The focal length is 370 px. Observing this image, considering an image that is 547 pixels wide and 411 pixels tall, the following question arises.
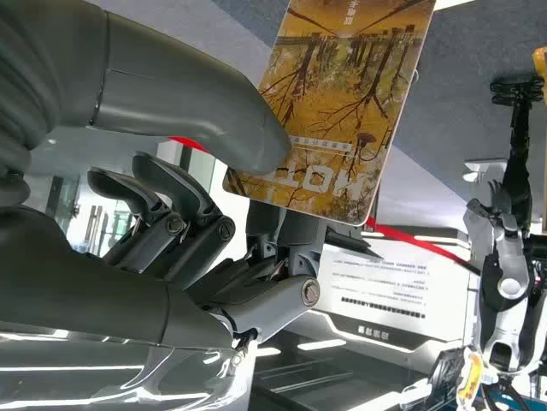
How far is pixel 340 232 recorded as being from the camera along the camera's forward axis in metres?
1.28

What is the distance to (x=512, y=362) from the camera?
1.45 m

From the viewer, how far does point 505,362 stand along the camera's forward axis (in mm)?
1457

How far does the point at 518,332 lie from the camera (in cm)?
146.3

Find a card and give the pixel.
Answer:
(332,103)

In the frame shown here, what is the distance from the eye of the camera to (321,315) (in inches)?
304.09

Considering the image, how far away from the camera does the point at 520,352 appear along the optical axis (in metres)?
1.49
